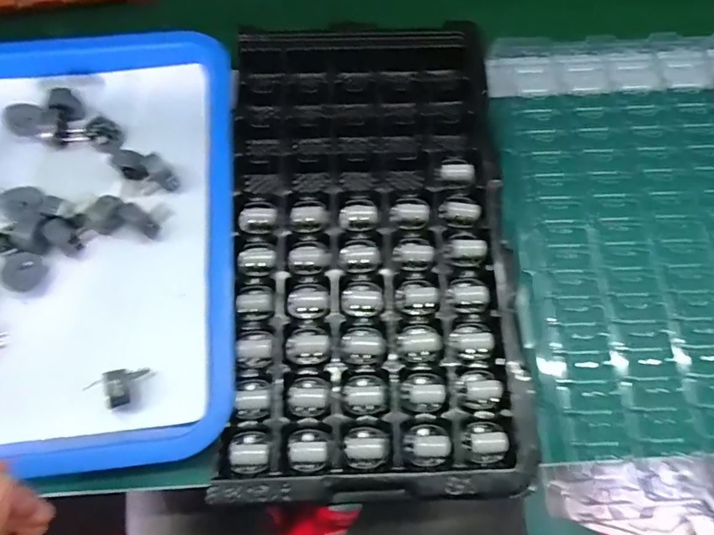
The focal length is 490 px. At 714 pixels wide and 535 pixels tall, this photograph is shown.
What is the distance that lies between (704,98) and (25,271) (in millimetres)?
543

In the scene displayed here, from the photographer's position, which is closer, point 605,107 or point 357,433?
point 357,433

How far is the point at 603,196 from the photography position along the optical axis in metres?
0.372

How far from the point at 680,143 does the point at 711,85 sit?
67 mm

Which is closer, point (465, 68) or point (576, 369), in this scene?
point (576, 369)

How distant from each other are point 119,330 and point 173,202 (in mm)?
119

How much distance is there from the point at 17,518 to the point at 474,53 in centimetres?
42.5

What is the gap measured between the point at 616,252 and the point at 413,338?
167 millimetres

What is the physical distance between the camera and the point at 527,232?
365 mm

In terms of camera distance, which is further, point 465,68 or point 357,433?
point 465,68

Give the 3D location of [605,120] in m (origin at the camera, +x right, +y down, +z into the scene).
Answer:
(0.202, -0.118, 0.392)

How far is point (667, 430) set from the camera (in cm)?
31.6

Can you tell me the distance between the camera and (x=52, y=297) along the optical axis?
367mm

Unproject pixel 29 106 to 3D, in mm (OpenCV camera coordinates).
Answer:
(-260, -128, 398)

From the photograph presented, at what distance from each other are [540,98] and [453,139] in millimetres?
78

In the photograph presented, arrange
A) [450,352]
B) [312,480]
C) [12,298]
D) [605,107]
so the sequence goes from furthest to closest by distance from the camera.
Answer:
[605,107]
[12,298]
[450,352]
[312,480]

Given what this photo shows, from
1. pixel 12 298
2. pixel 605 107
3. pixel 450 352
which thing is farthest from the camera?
pixel 605 107

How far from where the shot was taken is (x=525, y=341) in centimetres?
33.9

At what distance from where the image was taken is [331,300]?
13.35 inches

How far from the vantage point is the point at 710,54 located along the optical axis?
41.3 centimetres

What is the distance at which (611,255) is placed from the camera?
1.170 feet

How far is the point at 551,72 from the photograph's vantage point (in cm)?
41.0

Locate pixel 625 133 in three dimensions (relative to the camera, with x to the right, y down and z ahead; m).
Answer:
(0.216, -0.107, 0.388)
